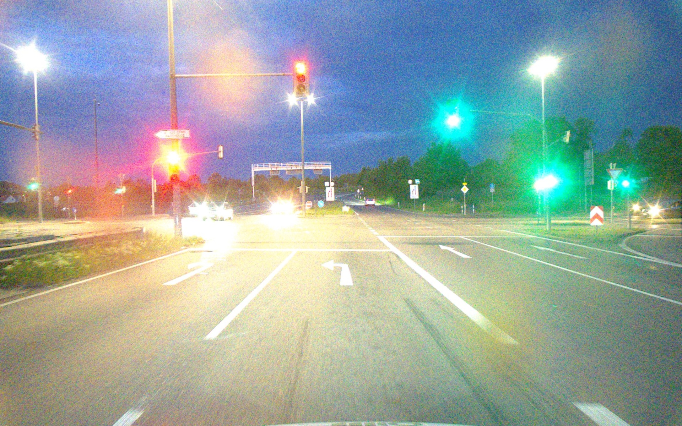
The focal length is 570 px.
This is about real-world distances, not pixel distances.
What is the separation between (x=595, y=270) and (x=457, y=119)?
16.9 meters

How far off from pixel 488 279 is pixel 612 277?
2.93 metres

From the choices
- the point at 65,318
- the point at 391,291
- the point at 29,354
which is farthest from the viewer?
the point at 391,291

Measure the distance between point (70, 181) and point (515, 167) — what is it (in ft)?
169

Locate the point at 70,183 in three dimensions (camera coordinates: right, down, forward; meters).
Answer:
(-28.96, -2.64, 60.27)

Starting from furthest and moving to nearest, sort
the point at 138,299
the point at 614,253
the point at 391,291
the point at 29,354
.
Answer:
the point at 614,253
the point at 391,291
the point at 138,299
the point at 29,354

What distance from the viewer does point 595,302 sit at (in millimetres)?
9274

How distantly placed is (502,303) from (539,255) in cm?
912

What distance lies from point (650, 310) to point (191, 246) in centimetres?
1633

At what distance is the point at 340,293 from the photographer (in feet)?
33.2

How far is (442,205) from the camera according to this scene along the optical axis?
7703cm

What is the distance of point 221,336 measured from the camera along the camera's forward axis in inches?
270

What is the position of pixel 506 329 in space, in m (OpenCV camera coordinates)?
(2.03, 1.45, 7.27)

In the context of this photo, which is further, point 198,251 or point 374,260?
point 198,251

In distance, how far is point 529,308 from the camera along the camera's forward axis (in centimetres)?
888

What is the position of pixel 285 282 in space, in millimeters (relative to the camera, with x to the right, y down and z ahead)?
(-1246, 1408, 11642)

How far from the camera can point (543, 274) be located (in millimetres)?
13074

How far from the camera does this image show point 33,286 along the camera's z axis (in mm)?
10698

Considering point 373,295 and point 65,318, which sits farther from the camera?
point 373,295

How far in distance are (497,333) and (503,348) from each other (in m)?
0.62

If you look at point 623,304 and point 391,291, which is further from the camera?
point 391,291

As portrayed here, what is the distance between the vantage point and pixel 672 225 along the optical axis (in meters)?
35.6

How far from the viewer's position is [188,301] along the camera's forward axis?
30.4 feet
